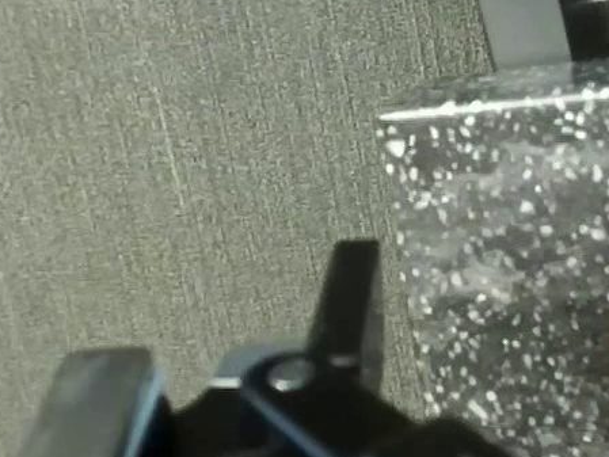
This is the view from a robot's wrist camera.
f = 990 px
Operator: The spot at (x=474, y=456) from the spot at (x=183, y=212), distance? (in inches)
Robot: About 47.0 inches.
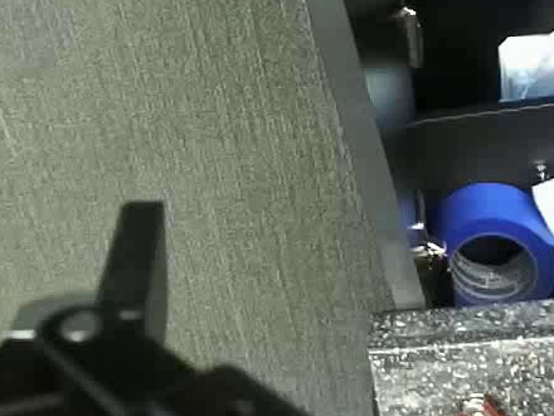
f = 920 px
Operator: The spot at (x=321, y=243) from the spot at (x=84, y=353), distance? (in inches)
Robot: About 55.8 inches.
